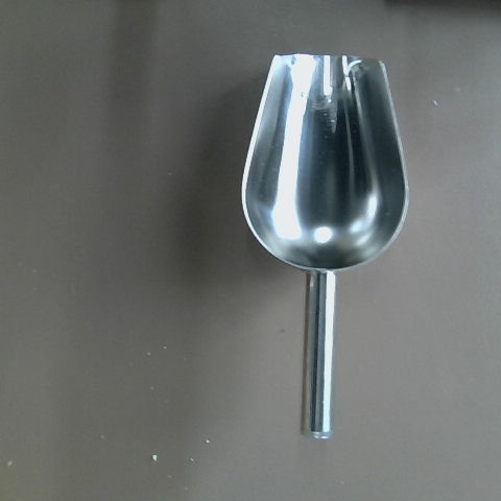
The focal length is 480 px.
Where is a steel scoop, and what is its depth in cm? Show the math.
Pixel: (324, 183)
Opposite edges: (324, 55), (324, 437)
Span in the image = 437 - 55 = 382 px
Actual span ≈ 23.4 cm
Depth = focal length × actual span / span in the image = 480 × 23.4 / 382 = 29.4 cm
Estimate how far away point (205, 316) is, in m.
0.323
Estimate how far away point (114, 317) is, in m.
0.322
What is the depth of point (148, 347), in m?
0.323
